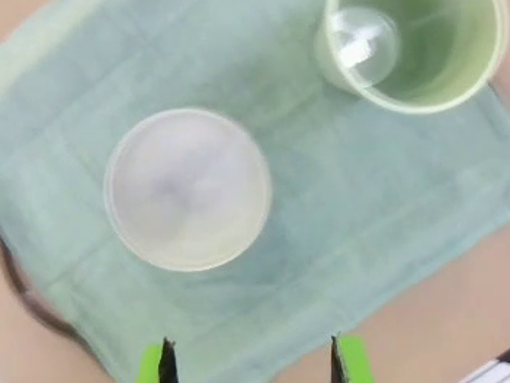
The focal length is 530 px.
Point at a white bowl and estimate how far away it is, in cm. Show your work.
Pixel: (188, 190)
Edges: (103, 190), (270, 190)
Span in the image = 270 − 103 = 167 px
Real span ≈ 12.5 cm
Distance from the camera = focal length × real span ÷ span in the image = 530 × 12.5 ÷ 167 = 39.7 cm
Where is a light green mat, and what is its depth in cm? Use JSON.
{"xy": [260, 56], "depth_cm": 38.4}
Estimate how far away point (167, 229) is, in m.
0.413
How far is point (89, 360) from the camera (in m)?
0.454
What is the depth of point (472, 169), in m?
0.399
